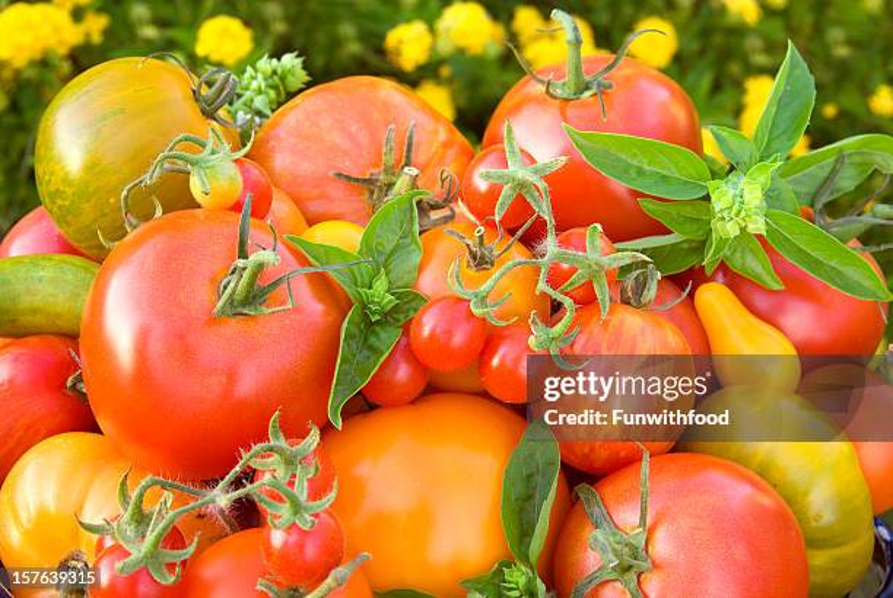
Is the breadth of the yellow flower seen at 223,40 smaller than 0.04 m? Yes.
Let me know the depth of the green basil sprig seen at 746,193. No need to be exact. 0.55 m from the camera.
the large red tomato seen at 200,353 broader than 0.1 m No.
